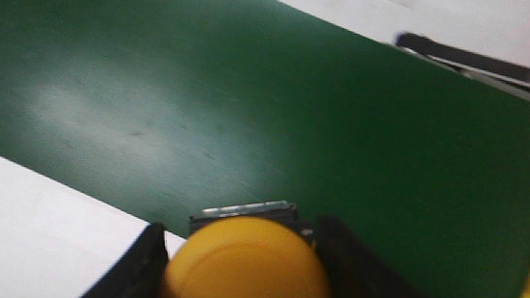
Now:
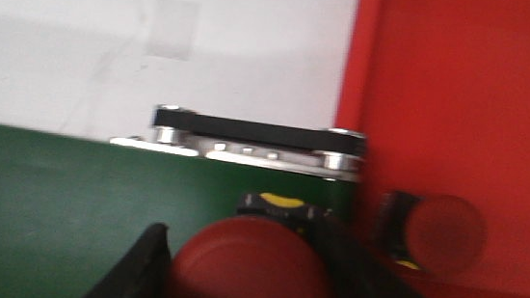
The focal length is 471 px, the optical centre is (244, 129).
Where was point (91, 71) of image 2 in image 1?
out of view
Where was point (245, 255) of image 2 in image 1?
moved
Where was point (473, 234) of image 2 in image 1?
out of view
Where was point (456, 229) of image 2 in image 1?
out of view
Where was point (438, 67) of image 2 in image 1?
out of view
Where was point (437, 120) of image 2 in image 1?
out of view
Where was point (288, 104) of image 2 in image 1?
hidden
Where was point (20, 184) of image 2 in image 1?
[298, 62]
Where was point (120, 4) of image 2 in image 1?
out of view
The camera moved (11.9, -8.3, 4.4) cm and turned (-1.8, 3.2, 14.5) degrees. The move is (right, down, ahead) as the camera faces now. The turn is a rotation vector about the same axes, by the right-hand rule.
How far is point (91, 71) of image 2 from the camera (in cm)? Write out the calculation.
Same point in image 1: out of view, so can't triangulate
Depth by eye: about 32.0 cm
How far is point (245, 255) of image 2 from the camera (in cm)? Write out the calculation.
Same point in image 1: it moved, so can't triangulate
Depth by eye: about 9.0 cm
